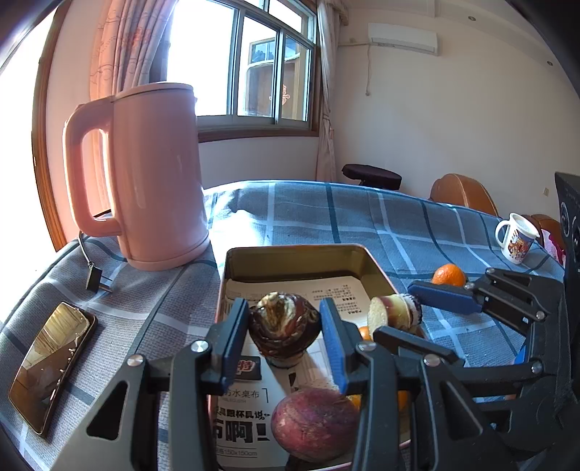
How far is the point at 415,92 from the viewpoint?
63.36 inches

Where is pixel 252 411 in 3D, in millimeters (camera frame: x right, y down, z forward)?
(-22, 113, 122)

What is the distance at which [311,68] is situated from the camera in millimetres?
1691

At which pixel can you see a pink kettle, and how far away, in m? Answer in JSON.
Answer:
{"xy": [156, 174], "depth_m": 0.213}

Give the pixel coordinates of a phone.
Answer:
[51, 366]

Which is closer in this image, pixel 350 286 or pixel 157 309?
pixel 157 309

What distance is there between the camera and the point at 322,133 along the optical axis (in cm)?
212.2

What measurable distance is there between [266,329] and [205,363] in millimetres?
42

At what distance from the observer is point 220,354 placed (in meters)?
0.073

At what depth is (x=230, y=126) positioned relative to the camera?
1212 millimetres

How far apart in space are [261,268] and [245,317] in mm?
132

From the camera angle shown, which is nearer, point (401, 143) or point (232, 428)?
point (232, 428)

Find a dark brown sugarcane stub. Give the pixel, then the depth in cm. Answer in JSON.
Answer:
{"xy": [286, 333], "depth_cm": 10.5}

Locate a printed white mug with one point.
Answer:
(517,237)

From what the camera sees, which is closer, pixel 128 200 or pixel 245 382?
pixel 245 382

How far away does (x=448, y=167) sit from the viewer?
178.4cm

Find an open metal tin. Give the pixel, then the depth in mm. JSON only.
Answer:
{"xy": [297, 259], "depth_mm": 236}

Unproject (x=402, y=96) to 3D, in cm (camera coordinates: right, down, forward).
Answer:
(127.9, -163.4, 171.0)

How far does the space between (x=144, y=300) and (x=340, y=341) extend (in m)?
0.213

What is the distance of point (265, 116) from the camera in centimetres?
154.6

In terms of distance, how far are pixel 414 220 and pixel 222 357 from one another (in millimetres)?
421

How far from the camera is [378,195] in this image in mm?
391

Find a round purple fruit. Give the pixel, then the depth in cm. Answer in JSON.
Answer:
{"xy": [315, 424], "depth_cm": 8.0}
